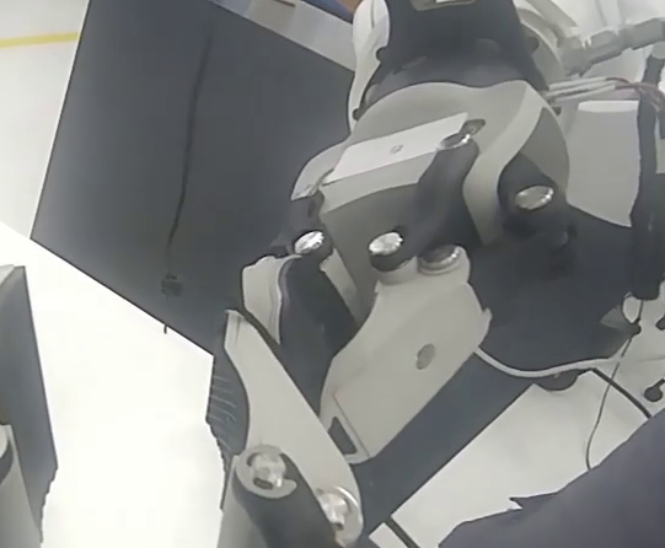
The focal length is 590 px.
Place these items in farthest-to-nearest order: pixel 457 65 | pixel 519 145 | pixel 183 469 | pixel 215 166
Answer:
pixel 215 166 > pixel 183 469 > pixel 457 65 > pixel 519 145

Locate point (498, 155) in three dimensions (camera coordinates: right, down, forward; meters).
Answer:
(0.041, -0.030, 0.174)

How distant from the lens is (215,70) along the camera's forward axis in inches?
30.02

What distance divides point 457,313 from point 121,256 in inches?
31.80

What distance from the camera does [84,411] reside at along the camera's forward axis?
0.449 m

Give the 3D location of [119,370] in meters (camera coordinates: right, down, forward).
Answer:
(-0.187, 0.086, 0.509)

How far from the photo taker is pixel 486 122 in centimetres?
19.0

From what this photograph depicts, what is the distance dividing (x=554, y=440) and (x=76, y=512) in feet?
7.458

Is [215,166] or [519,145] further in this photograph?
[215,166]

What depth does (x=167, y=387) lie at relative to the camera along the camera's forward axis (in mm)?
525

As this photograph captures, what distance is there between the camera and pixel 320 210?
0.622 ft

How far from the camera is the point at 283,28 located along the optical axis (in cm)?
78.1

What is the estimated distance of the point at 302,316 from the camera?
0.529ft

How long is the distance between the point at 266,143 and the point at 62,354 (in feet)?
1.351

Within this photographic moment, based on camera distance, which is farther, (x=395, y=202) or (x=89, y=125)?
(x=89, y=125)

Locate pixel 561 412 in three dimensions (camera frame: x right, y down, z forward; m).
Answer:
(0.855, 0.539, 2.578)

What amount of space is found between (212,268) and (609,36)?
0.680 meters

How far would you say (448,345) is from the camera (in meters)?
0.159

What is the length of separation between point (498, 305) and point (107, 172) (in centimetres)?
77.6

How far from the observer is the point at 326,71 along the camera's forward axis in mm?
746

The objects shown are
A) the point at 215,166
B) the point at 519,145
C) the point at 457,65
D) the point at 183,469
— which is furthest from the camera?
the point at 215,166

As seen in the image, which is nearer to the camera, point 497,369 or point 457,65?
point 457,65

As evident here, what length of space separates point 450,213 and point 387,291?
0.026 meters
